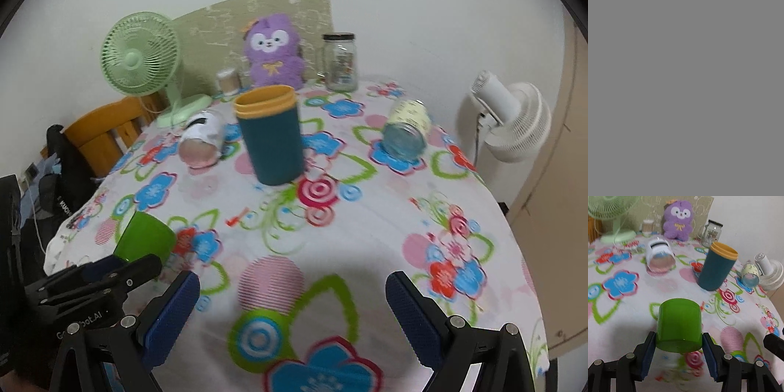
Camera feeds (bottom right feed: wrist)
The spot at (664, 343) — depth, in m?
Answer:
approx. 0.097 meters
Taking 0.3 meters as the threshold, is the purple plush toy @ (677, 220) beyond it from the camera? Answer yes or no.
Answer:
yes
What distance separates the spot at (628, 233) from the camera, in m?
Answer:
approx. 0.402 meters
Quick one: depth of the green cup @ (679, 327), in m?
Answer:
approx. 0.100 meters
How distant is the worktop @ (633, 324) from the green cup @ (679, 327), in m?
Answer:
approx. 0.099 meters
